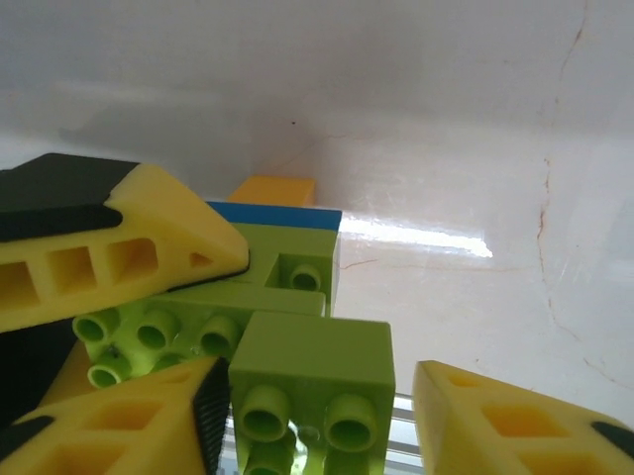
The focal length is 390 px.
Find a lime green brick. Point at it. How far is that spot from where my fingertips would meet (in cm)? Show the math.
Where the fingertips would meet: pixel (320, 376), depth ≈ 9.4 cm
Lime green brick: pixel (313, 378), depth ≈ 7.4 cm
Forward = object depth - fingertip depth = 7.4 - 9.4 = -2.0 cm
Right of the fingertips ≈ -0.2 cm
Down from the fingertips ≈ -0.7 cm
Straight-line distance = sqrt(forward^2 + right^2 + down^2) = sqrt((-2.0)^2 + (-0.2)^2 + (-0.7)^2) = 2.1 cm
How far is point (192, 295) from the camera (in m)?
0.096
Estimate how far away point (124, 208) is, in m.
0.083
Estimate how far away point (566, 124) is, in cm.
15.8
